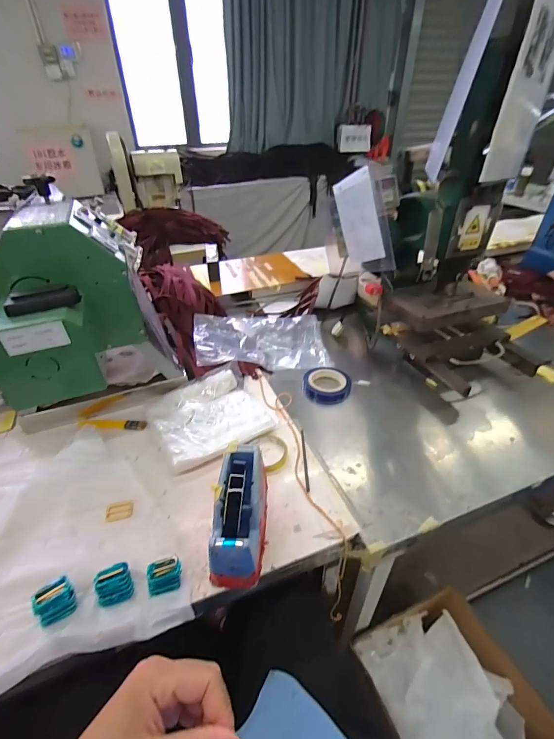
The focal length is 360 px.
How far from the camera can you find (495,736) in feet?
2.268

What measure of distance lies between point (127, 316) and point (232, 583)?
54.7cm

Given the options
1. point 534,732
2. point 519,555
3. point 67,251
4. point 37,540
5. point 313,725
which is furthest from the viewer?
point 519,555

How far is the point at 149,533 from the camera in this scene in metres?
0.591

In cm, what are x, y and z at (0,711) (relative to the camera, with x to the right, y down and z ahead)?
(-35.7, 44.1, 44.2)

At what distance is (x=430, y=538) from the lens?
3.671ft

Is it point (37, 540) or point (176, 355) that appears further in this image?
point (176, 355)

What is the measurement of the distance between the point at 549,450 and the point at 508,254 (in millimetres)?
872

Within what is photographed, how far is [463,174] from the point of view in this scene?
0.764 meters

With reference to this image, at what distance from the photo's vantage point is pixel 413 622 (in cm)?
86.7

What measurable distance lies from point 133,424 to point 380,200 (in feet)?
2.604

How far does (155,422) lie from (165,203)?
5.559 ft

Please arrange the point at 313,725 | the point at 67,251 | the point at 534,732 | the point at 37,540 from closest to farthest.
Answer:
the point at 313,725
the point at 37,540
the point at 67,251
the point at 534,732

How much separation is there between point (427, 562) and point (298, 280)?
1019 millimetres

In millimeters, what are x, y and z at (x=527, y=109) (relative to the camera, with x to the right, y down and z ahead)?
(493, -513, 731)

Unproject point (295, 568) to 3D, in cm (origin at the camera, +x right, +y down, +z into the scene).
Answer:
(2.8, 31.4, 55.5)

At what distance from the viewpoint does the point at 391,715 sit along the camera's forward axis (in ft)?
2.269

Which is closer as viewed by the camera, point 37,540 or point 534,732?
point 37,540

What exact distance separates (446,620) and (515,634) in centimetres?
56.4

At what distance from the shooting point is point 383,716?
2.192 ft

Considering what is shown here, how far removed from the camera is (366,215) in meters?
0.921

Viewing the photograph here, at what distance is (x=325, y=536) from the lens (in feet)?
1.886
